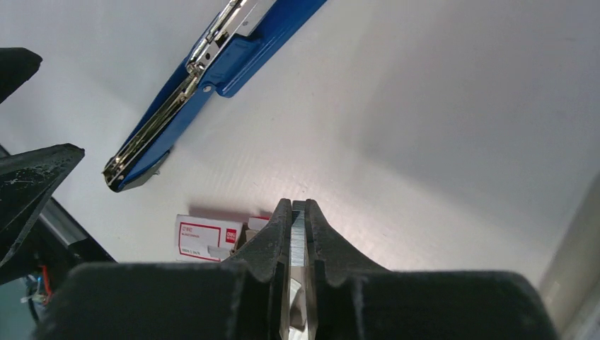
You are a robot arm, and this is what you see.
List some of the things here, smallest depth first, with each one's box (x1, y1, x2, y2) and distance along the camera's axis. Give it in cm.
1. blue stapler: [103, 0, 326, 192]; 17.8 cm
2. small white cardboard box: [175, 215, 243, 262]; 23.2 cm

